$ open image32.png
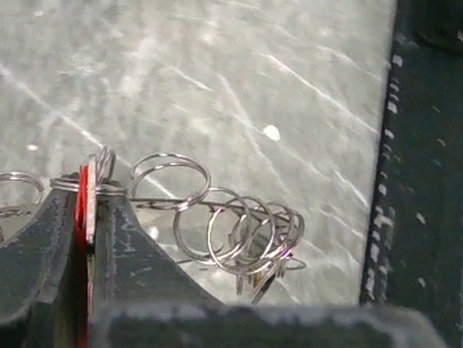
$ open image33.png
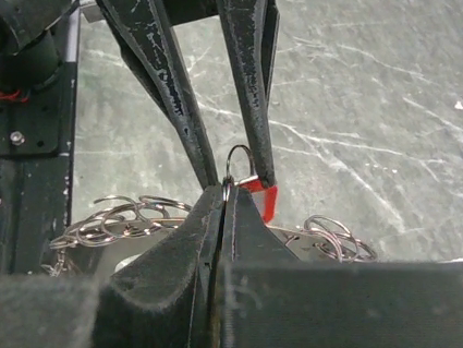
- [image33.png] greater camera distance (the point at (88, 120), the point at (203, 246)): the point at (88, 120)
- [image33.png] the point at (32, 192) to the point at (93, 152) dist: 7 centimeters
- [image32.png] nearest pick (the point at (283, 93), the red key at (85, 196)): the red key at (85, 196)
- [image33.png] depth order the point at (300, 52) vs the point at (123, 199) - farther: the point at (300, 52)
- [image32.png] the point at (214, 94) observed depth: 40 centimeters
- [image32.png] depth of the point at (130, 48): 39 centimeters
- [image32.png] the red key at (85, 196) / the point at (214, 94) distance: 28 centimeters
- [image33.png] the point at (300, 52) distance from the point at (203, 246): 50 centimeters
